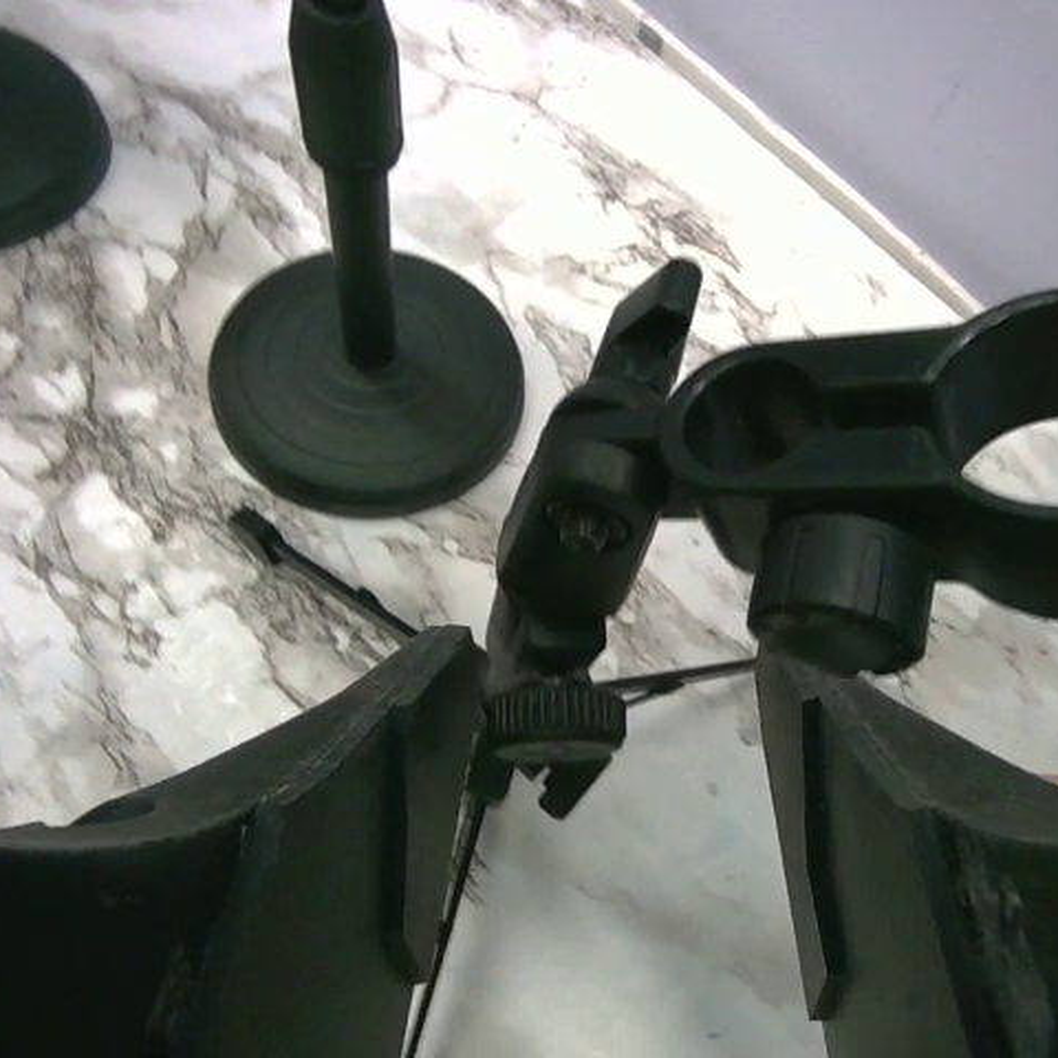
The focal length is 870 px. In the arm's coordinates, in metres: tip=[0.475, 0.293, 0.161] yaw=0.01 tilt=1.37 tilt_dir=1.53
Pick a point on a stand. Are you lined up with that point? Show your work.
Stand: at (25, 142)
Where the gripper would land if lowered vertically: (616, 648)
Error right in the picture ≈ -0.199 m
Error up in the picture ≈ 0.223 m
Picture right, in the arm's axes = (cos(yaw), sin(yaw)) = (cos(0.01), sin(0.01)) = (1.000, 0.010)
Picture up, in the arm's axes = (-sin(yaw), cos(yaw)) = (-0.010, 1.000)
Move = error right × picture right + error up × picture up = -0.199 × (1.000, 0.010) + 0.223 × (-0.010, 1.000) = (-0.201, 0.221) m
Target = tip + move = (0.475, 0.293) + (-0.201, 0.221) = (0.274, 0.514) m
Length of the move = √((-0.201)² + 0.221²) = 0.299 m
Lined up (within 0.02 m)? 0.299 ≥ 0.02, so no
